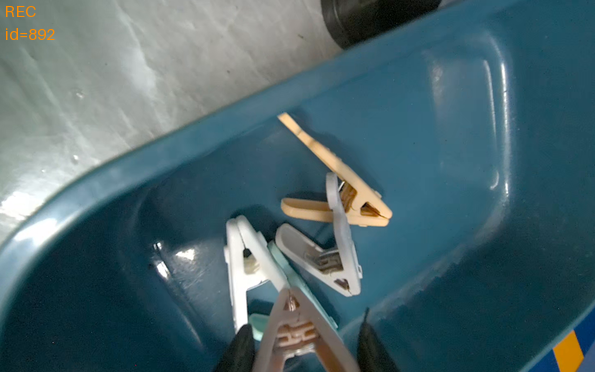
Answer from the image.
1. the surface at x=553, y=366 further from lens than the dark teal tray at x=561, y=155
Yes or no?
Yes
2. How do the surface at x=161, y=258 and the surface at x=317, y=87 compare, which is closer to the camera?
The surface at x=317, y=87
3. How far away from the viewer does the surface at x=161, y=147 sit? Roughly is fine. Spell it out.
Five centimetres
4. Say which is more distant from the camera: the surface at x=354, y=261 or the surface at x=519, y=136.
The surface at x=519, y=136
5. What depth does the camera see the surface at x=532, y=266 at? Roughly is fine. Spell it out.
Seventeen centimetres
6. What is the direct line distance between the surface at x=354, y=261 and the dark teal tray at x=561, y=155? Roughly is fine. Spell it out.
Thirteen centimetres
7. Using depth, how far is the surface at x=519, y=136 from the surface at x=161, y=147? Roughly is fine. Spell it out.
Twenty centimetres
